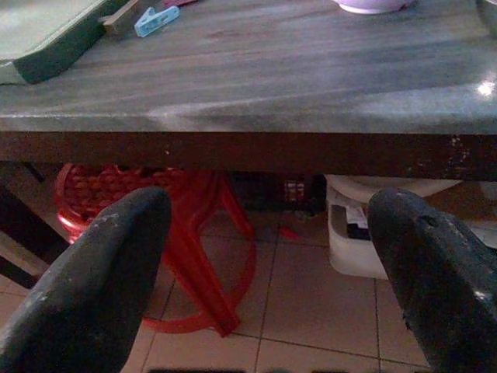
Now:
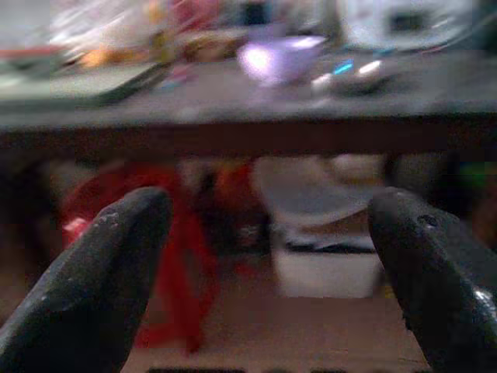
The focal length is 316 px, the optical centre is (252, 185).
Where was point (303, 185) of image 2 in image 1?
hidden
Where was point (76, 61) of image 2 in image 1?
out of view
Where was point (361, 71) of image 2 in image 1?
out of view
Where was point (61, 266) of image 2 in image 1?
on the gripper
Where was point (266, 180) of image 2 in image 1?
hidden
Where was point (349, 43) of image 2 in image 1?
out of view
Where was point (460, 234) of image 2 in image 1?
on the gripper
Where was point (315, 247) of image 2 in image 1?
hidden
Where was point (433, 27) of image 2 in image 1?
out of view
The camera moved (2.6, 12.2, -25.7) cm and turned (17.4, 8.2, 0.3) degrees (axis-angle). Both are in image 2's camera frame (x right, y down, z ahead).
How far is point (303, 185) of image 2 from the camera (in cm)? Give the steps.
Match in image 1: hidden, so can't triangulate
Depth ≈ 96.4 cm
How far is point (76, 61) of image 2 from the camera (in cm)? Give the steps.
Match in image 1: out of view, so can't triangulate
Depth ≈ 76.9 cm
